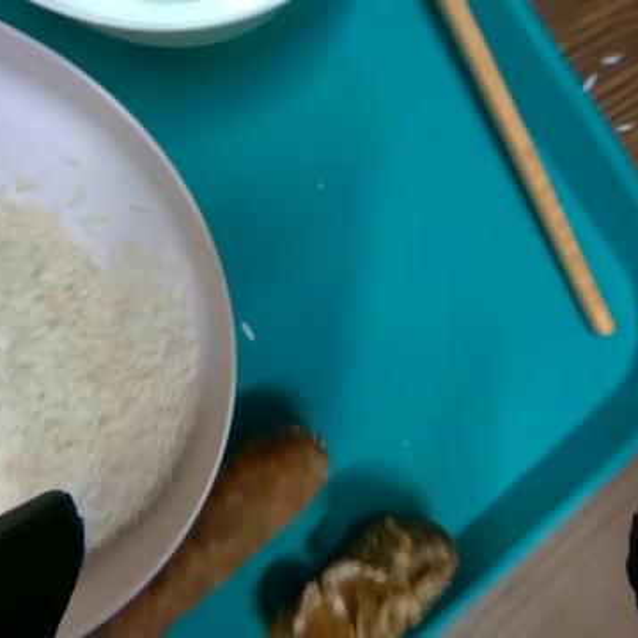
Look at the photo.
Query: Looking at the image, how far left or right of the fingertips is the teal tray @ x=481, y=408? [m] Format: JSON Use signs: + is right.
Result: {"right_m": 0.045}
